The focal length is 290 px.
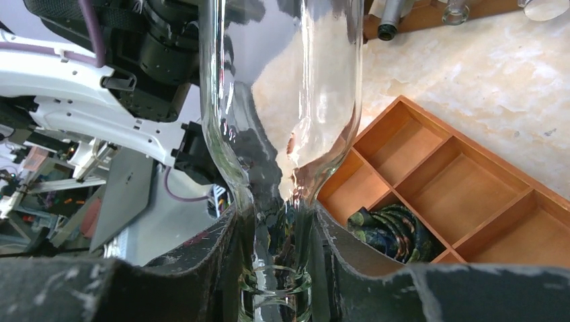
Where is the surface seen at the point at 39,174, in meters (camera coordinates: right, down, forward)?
(-2.163, 0.099, 2.533)

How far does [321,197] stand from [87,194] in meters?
3.412

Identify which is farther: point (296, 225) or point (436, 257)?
point (436, 257)

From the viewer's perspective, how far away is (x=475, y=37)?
37.9 centimetres

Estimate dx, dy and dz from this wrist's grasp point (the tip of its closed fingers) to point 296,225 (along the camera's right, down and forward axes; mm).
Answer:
(8, 3, -39)

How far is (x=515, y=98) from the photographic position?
0.318 meters

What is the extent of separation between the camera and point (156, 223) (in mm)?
714

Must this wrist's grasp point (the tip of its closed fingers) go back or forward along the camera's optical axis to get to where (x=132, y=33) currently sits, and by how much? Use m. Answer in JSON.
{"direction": "forward", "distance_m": 0.091}

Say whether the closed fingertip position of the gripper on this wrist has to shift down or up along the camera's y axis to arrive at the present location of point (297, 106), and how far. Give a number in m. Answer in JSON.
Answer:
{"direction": "up", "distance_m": 0.040}

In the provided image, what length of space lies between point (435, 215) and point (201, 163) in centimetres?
33.0

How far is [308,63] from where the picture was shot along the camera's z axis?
0.098m

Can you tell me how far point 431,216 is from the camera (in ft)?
1.048

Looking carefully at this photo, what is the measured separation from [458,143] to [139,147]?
429mm

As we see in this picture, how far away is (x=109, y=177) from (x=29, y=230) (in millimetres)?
2883

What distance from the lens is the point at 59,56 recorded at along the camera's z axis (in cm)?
31.0

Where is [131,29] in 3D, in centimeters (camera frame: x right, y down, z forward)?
(-12.1, -10.5, 22.6)

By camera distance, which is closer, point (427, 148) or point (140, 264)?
point (427, 148)

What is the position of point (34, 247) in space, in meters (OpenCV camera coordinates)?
(-1.930, 0.650, 2.212)

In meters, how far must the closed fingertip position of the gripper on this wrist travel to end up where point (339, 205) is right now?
0.269

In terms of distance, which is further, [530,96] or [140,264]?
[140,264]

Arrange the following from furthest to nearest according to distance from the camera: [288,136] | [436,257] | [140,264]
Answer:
1. [140,264]
2. [436,257]
3. [288,136]

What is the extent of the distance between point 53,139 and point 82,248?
1.870m

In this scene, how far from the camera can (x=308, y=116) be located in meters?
0.100

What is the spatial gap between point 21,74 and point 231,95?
0.355 metres

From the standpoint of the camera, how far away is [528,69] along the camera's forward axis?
0.321m

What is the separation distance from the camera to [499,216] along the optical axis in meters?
0.245

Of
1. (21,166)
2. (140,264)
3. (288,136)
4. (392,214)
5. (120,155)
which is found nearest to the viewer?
(288,136)
